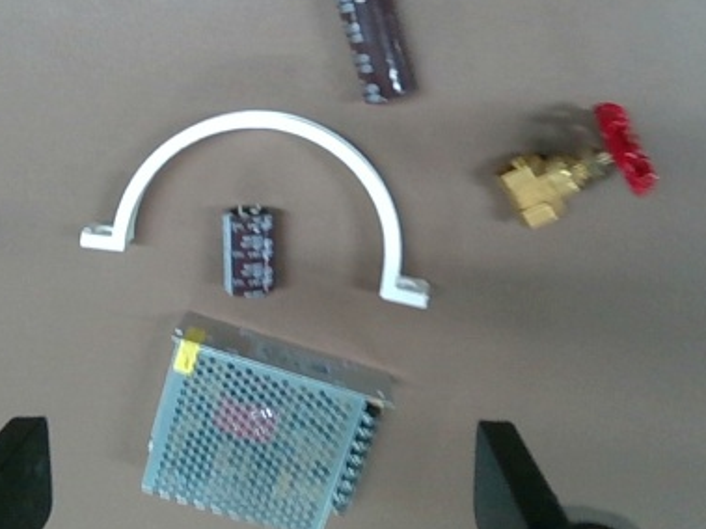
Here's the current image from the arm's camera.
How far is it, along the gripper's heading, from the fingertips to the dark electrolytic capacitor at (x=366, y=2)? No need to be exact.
22 centimeters
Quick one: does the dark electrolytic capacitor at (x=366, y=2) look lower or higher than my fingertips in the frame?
higher
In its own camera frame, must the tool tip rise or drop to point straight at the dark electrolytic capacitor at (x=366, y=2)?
up
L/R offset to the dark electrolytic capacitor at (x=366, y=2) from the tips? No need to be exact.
4 centimeters to the right
